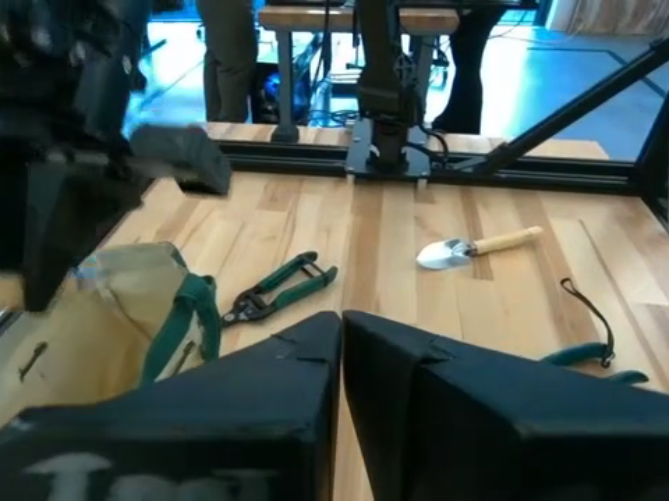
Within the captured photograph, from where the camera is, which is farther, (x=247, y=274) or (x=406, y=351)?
(x=247, y=274)

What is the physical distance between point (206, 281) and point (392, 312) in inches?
8.79

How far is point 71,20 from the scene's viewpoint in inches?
8.00

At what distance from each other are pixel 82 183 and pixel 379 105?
0.491 meters

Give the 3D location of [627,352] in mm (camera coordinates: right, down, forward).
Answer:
(278, 98, 448)

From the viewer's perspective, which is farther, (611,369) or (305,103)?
(305,103)

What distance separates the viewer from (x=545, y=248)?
1.894 ft

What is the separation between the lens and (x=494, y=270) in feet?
1.775

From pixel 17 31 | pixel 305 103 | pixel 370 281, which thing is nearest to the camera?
pixel 17 31

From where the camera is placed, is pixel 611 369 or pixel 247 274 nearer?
pixel 611 369

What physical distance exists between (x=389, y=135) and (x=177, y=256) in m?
0.431

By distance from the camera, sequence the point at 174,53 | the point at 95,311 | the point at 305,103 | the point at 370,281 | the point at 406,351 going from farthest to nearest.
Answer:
the point at 174,53
the point at 305,103
the point at 370,281
the point at 95,311
the point at 406,351

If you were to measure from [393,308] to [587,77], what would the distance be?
3.772 meters

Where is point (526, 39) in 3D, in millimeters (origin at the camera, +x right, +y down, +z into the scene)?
(1783, -1975, 4358)

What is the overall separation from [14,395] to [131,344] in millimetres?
114

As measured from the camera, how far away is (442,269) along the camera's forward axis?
54.0 cm

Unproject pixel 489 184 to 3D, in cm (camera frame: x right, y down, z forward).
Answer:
(22.9, -9.8, 69.0)

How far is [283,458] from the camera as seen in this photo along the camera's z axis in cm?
3.7

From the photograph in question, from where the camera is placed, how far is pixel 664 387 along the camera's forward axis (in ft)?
1.374

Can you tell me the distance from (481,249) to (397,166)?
20.1cm

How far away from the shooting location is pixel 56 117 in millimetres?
209

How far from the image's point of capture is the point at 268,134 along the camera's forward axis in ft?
2.718

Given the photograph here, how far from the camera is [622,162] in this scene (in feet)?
2.324
